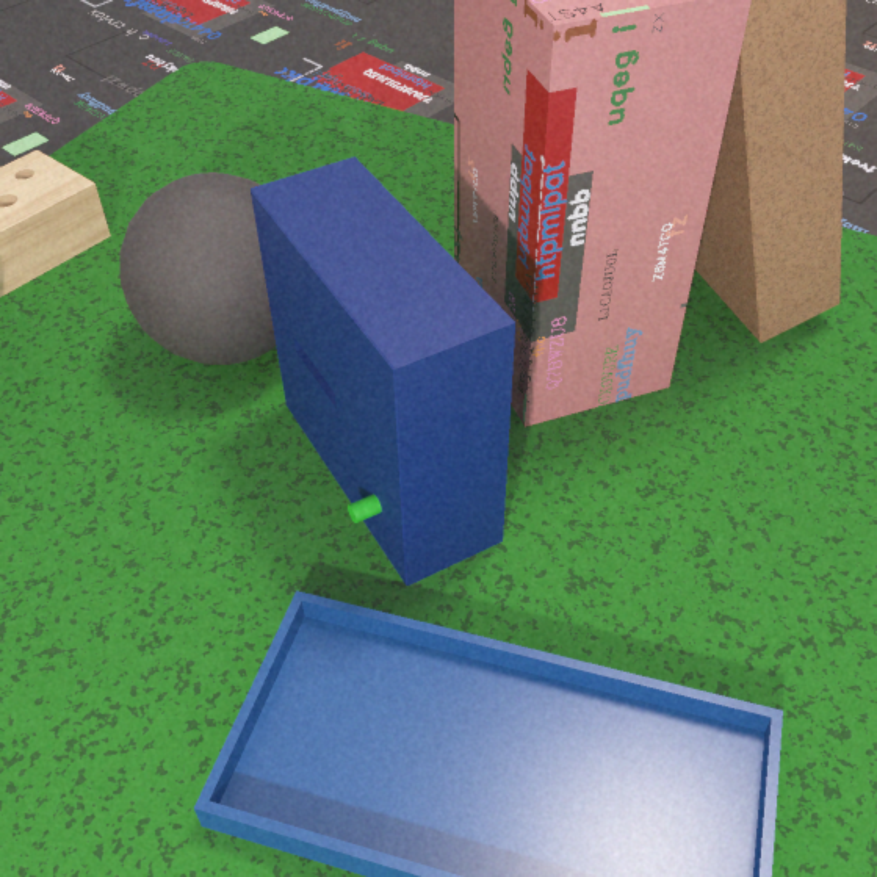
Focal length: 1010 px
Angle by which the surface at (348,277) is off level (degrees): 0 deg
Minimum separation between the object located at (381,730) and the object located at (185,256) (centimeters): 9.5 centimeters
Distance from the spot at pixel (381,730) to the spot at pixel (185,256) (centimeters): 16.1 centimeters
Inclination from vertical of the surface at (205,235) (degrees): 54 deg
